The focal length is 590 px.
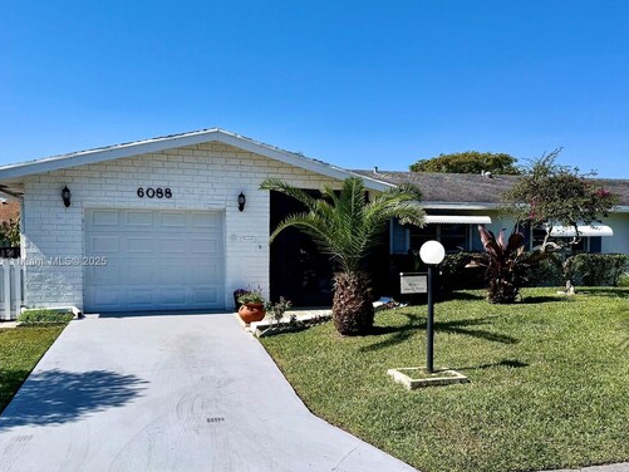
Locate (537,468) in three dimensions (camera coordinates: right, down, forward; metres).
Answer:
(1.86, 1.94, 4.71)

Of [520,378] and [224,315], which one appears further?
[224,315]

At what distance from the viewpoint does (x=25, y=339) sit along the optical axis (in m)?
10.2

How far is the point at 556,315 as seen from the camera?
1026 centimetres

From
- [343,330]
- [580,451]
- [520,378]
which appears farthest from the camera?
[343,330]

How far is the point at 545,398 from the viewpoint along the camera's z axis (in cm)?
627

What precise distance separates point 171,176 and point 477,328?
287 inches

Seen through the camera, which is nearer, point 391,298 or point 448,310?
point 448,310

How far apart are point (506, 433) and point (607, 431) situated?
100cm

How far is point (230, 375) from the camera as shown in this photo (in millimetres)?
8141

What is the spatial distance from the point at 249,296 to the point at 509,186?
509 inches

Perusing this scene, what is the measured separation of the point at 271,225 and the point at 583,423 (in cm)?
899

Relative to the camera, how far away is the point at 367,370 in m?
7.90

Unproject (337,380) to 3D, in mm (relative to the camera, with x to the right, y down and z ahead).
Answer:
(298, 1903, 7609)

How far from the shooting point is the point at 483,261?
1221 cm

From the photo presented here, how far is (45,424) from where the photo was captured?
6113 millimetres

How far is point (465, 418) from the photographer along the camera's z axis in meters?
5.82

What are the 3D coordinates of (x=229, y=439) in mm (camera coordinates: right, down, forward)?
(-828, 1984, 5672)

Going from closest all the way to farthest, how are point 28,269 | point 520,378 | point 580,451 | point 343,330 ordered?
point 580,451 → point 520,378 → point 343,330 → point 28,269

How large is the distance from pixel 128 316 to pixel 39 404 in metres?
5.50

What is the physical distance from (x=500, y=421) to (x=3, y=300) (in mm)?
10681

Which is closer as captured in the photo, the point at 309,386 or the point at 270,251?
the point at 309,386

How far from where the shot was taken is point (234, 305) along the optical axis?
1325 centimetres
